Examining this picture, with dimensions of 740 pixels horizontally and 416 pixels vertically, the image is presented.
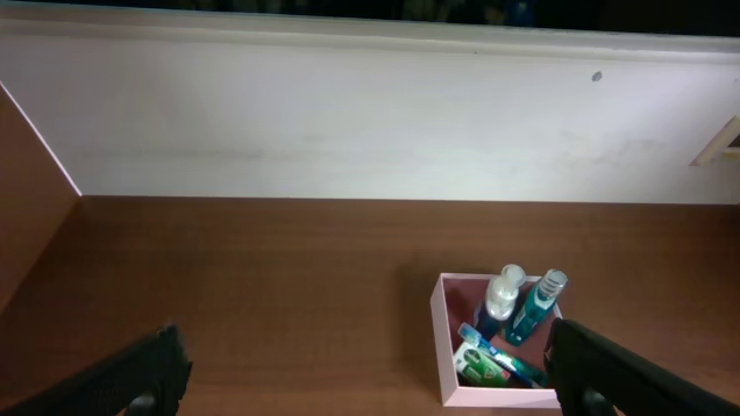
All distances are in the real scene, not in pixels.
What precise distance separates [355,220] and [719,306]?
0.756 meters

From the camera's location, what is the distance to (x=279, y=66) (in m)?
0.644

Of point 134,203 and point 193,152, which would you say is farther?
point 134,203

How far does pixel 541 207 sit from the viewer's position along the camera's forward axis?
35.51 inches

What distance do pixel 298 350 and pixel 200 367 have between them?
157 millimetres

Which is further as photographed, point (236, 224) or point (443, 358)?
point (236, 224)

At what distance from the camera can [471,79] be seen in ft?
2.201

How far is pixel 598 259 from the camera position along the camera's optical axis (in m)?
0.804

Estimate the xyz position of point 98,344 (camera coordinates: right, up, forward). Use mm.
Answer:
(-451, -227, 623)

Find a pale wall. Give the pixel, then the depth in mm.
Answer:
[371,127], 742 mm

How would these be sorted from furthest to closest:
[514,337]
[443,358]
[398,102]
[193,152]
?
1. [193,152]
2. [398,102]
3. [514,337]
4. [443,358]

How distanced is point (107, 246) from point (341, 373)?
53.7cm

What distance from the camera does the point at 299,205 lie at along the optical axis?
0.865 meters

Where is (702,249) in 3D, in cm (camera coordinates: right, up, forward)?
(75.1, -9.3, 83.9)

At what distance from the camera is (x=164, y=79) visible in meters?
0.656

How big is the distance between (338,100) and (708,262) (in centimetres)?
87.1

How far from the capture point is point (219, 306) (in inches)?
26.86

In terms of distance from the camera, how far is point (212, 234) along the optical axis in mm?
793
